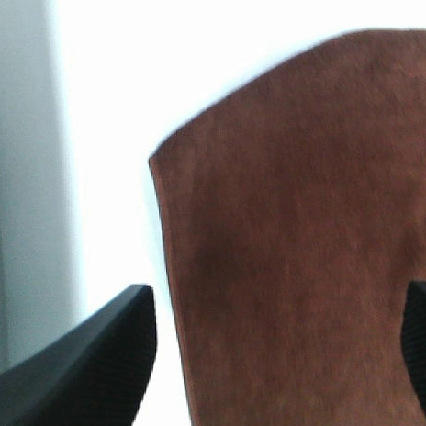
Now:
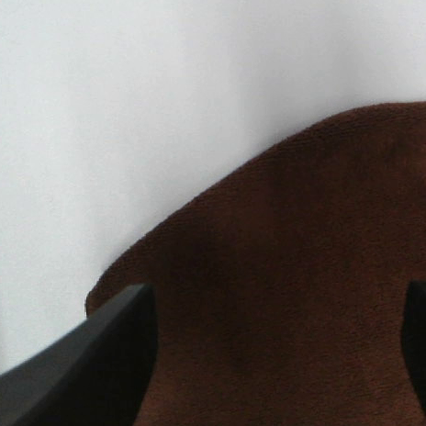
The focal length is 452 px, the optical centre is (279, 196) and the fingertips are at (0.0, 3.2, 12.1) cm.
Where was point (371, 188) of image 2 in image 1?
[355, 98]
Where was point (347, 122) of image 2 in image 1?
[339, 44]
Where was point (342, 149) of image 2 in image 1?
[335, 64]
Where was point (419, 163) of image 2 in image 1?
[390, 79]
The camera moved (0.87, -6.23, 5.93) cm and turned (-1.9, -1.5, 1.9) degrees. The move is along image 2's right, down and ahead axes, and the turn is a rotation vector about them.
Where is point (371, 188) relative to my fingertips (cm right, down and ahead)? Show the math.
Match in image 1: (355, 98)
Lens distortion: small
Without the rotation = (355, 98) rotated by (1.9, 1.5, -1.9) degrees = (364, 79)
Shift in y = 79 - 188 = -109 px
Pixels from centre = 79 - 196 = -117 px
Depth = (focal length * move down - pixels from centre * move ahead) / shift = (452 * (-6.23) - (-117) * 5.93) / (-109) = (-2815.96 - (-693.81)) / (-109) = -2122.15 / (-109) = 19.5 cm
Right of the camera = (x - centre x) * depth / focal length = (371 - 279) * 19.5 / 452 = 4.0 cm
Down from the camera = (y - centre y) * depth / focal length = (188 - 196) * 19.5 / 452 = -0.3 cm
From the fingertips = (right, down, depth) - fingertips = (4.0, -0.3, 19.5) - (0.0, 3.2, 12.1) = (4.0, -3.5, 7.4) cm
Would the fingertips close on that exact spot? no
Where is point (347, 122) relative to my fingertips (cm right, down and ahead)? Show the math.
Match in image 1: (339, 44)
Lens distortion: small
Without the rotation = (339, 44) rotated by (1.9, 1.5, -1.9) degrees = (346, 24)
Shift in y = 24 - 122 = -98 px
Pixels from centre = 24 - 196 = -172 px
Depth = (focal length * move down - pixels from centre * move ahead) / shift = (452 * (-6.23) - (-172) * 5.93) / (-98) = (-2815.96 - (-1019.96)) / (-98) = -1796 / (-98) = 18.3 cm
Right of the camera = (x - centre x) * depth / focal length = (347 - 279) * 18.3 / 452 = 2.8 cm
Down from the camera = (y - centre y) * depth / focal length = (122 - 196) * 18.3 / 452 = -3.0 cm
From the fingertips = (right, down, depth) - fingertips = (2.8, -3.0, 18.3) - (0.0, 3.2, 12.1) = (2.8, -6.2, 6.2) cm
Would the fingertips close on that exact spot? no
